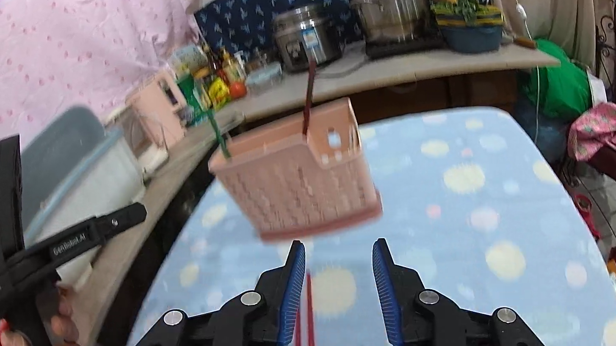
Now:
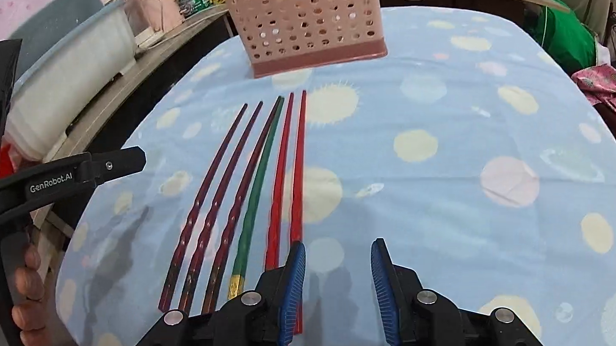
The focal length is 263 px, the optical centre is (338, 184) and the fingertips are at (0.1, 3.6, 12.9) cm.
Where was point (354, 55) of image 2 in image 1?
[350, 222]
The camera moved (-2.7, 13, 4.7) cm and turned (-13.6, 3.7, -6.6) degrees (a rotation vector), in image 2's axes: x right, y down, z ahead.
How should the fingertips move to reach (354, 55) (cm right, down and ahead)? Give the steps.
Match in image 1: (350, 222)
Lens distortion: too large to triangulate
Depth by eye ≈ 30.3 cm
Right of the camera ≈ 2.0 cm
Down from the camera ≈ -16.3 cm
From the fingertips = (right, down, depth) − fingertips = (2.0, -16.3, 30.3) − (0.1, 3.6, 12.9) = (1.9, -19.9, 17.4) cm
Between the fingers? no
